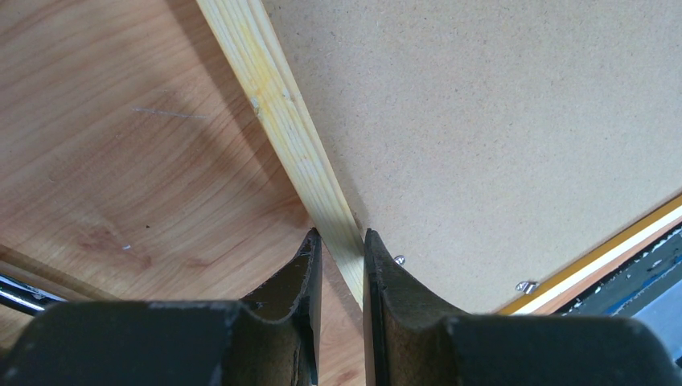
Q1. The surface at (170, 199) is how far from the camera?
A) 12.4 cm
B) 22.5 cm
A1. A)

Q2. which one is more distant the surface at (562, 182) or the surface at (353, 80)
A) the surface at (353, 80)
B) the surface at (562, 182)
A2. B)

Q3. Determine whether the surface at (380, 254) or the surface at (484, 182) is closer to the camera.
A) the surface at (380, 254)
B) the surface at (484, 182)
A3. A)

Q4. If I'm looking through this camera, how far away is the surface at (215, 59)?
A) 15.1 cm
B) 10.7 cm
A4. B)

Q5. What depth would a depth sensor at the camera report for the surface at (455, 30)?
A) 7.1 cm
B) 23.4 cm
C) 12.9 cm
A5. C)

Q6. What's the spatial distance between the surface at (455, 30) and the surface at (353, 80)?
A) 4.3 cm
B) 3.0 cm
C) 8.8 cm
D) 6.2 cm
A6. A)

